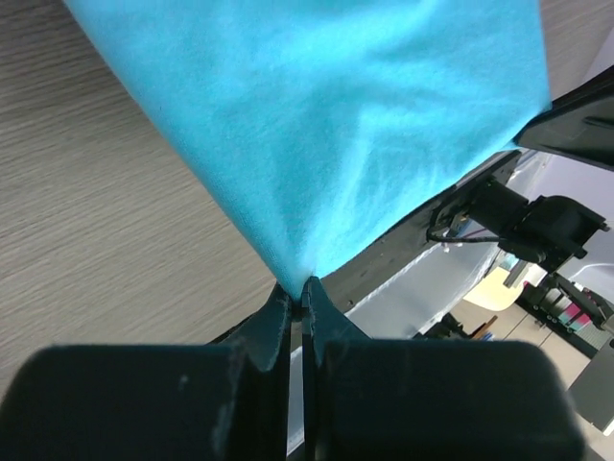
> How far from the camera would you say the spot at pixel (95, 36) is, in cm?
12.5 cm.
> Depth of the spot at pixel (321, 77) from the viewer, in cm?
17.1 cm.
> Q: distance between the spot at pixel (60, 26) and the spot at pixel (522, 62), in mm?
232 mm.
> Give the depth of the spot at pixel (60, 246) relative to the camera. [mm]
179 mm.
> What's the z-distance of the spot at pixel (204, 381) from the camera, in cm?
3.2 cm.
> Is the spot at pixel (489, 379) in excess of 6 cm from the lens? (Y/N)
N.
